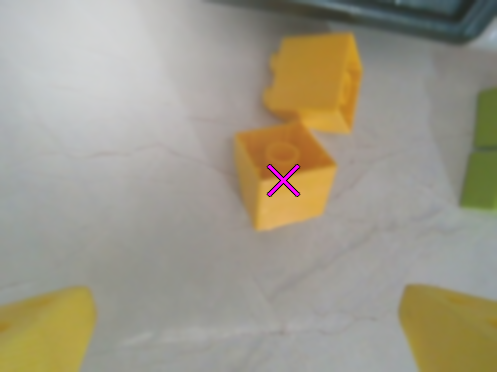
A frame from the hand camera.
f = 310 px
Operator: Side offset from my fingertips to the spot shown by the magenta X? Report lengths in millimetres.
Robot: About 13mm right.
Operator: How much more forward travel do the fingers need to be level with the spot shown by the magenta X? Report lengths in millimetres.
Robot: It's 31mm.
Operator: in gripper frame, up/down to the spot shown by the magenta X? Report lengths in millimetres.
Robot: Nudge it 27mm up.
